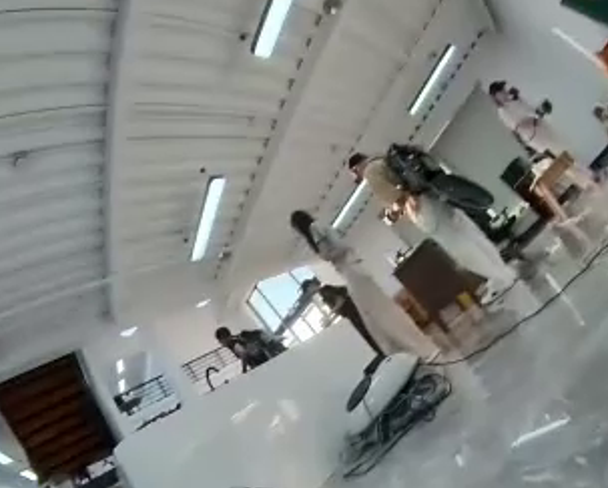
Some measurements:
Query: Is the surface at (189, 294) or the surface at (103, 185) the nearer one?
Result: surface at (103, 185)
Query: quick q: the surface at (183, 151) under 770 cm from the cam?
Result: yes
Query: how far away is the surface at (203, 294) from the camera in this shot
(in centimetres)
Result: 487
